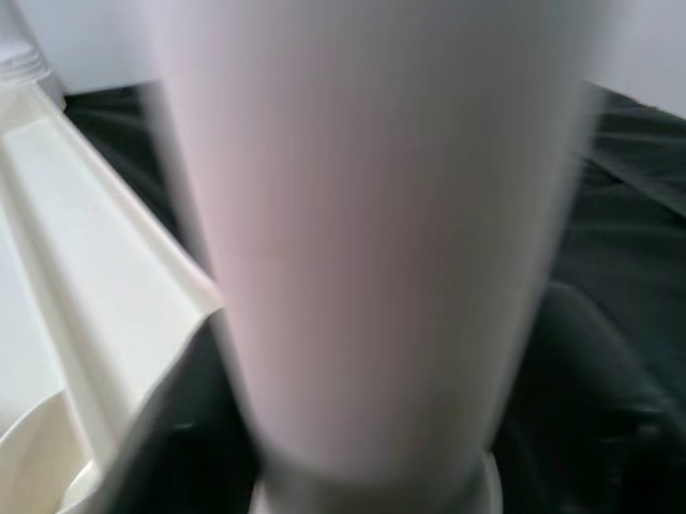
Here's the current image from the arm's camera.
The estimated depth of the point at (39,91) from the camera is 35.9 cm.
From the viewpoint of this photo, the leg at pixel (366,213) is 5.3 cm away.
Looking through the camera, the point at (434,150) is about 5.0 cm away.
